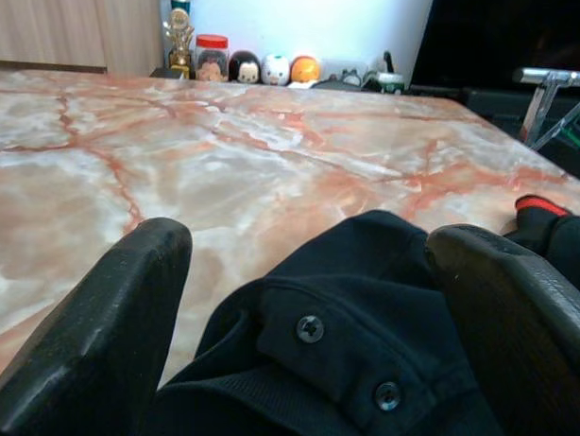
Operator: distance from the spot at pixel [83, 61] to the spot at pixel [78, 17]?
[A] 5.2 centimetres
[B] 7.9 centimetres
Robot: [B]
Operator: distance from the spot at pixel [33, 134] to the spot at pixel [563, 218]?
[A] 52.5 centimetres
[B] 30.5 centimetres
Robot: [A]
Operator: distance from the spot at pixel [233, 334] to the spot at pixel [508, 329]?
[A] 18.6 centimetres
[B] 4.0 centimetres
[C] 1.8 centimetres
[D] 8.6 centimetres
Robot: [D]
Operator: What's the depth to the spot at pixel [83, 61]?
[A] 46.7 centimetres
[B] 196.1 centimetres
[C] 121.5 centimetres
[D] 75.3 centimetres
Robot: [D]
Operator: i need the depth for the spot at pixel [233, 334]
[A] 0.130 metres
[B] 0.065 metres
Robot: [A]
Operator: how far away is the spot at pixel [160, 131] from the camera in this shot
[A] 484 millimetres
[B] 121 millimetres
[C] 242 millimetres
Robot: [A]
